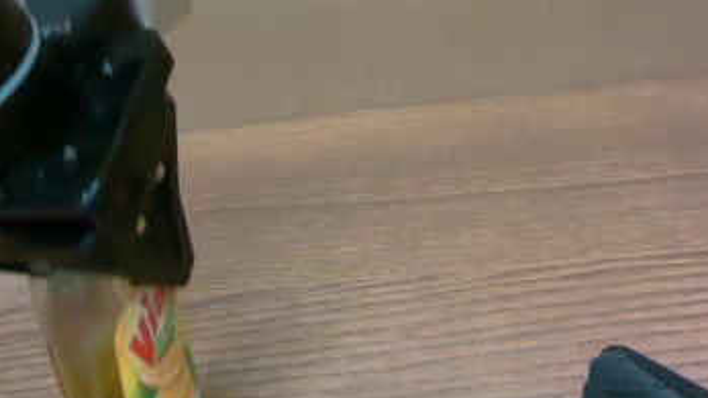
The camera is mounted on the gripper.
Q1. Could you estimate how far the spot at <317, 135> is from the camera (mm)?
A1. 602 mm

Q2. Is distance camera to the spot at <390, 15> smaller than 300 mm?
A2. nope

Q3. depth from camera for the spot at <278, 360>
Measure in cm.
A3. 36 cm

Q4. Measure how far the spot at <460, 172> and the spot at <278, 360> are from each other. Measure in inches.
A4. 9 in

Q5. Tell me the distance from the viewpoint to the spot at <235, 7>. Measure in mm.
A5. 582 mm

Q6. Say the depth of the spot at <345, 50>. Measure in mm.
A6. 609 mm

